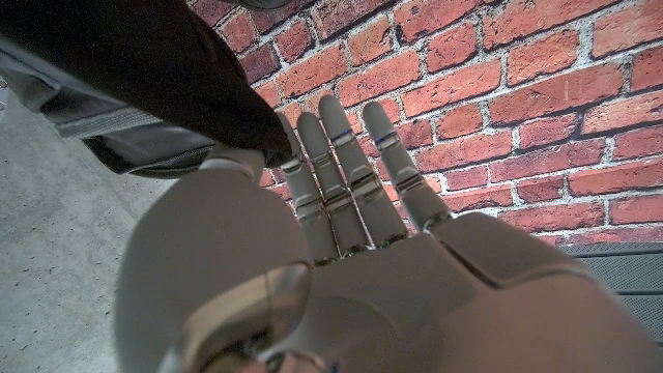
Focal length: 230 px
distance from camera to the surface at column 501, row 162:
517 mm.
deeper of the surface at column 502, row 179 and the surface at column 71, row 270:
The surface at column 71, row 270.
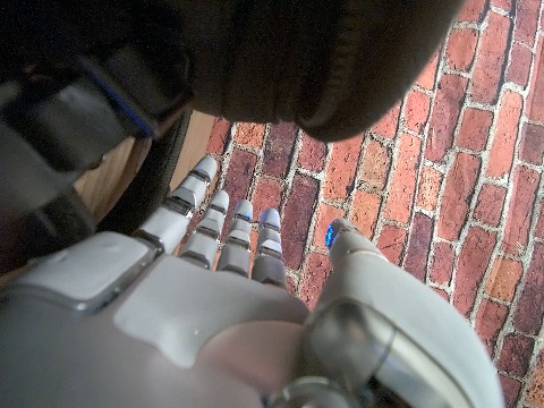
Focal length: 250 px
distance from camera to the surface at column 523, row 18:
622 mm.
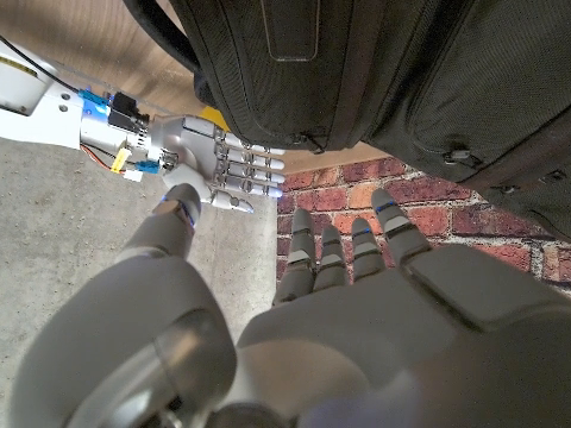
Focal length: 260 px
distance from camera to the surface at column 524, row 64:
152 mm.
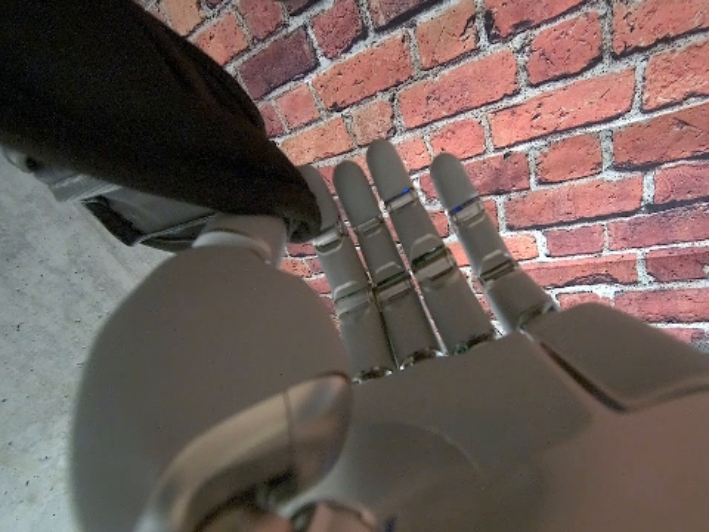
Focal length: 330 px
distance from camera to the surface at column 533, row 120:
476 mm.
